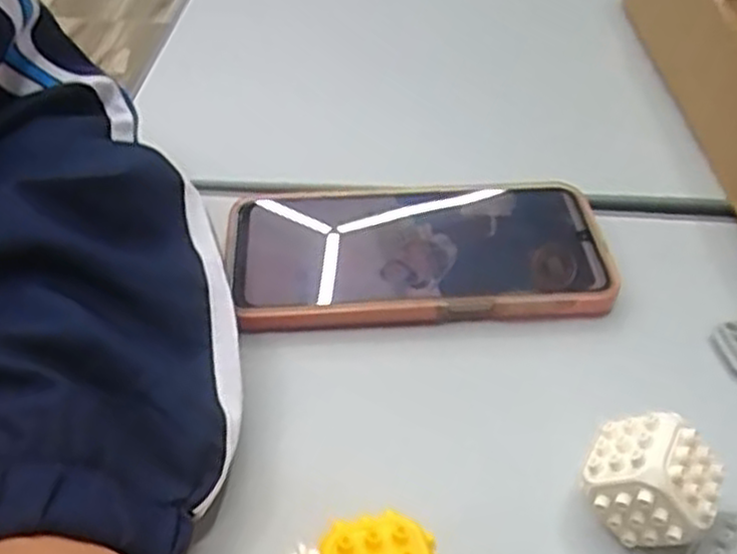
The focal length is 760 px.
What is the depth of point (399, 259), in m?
0.337
